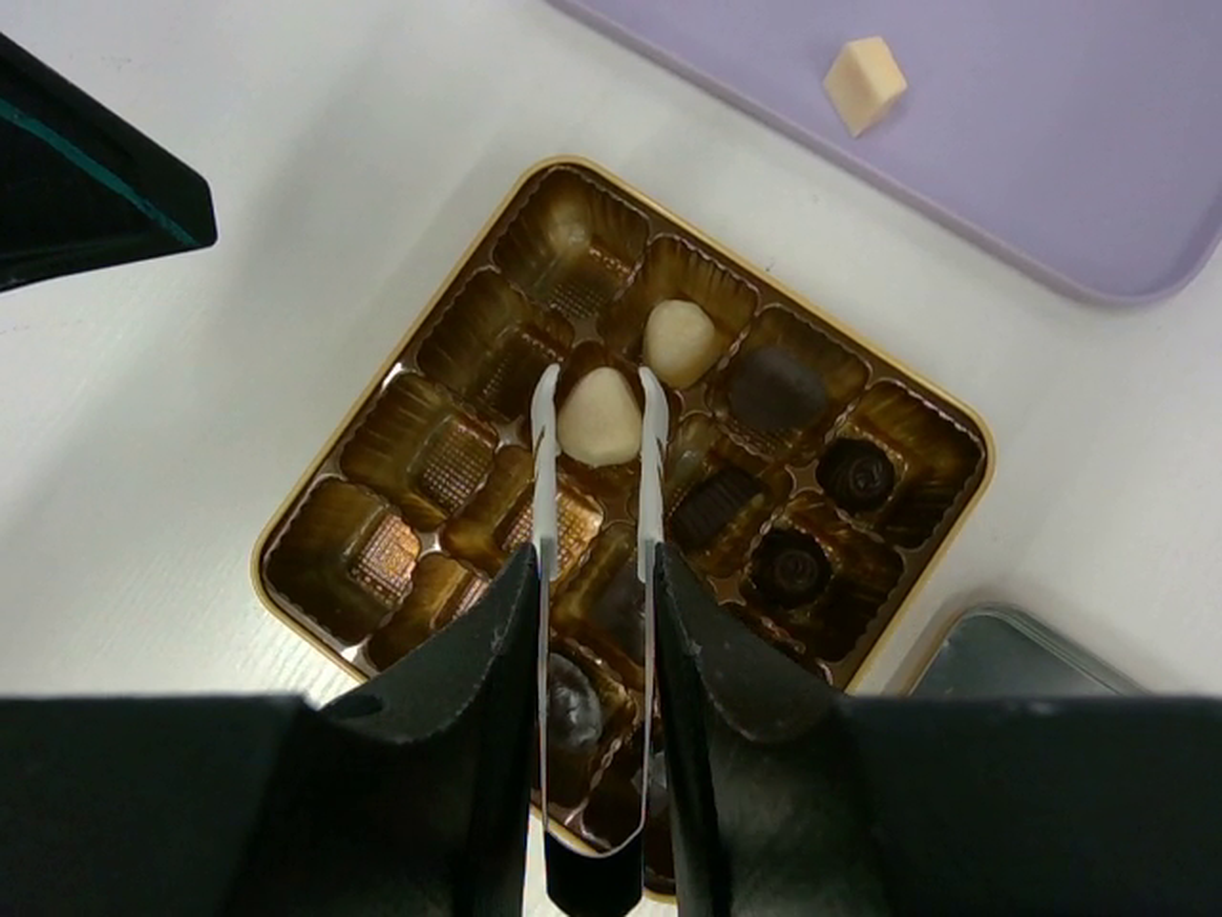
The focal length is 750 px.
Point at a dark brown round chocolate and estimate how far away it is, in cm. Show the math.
Location: (791, 572)
Endpoints: (773, 605), (808, 534)
Size in the image = √((808 - 773)² + (605 - 534)²) = 79 px
True size ≈ 2.5 cm
Distance = focal length × true size / size in the image = 750 × 2.5 / 79 = 23.7 cm
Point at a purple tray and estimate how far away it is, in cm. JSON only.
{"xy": [1054, 132], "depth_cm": 29.4}
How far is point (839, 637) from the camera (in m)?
0.232
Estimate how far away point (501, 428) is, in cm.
26.7
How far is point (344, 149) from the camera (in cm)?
31.1
